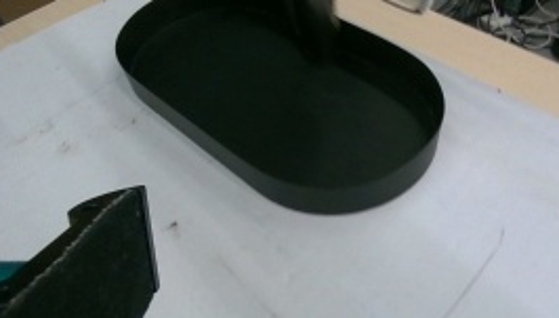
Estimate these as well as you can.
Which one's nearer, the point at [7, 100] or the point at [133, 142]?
the point at [133, 142]
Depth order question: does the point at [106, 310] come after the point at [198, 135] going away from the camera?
no
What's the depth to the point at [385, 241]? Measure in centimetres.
27.2 cm
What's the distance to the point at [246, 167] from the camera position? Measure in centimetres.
29.8 cm
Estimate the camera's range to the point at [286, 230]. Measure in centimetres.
28.9 cm
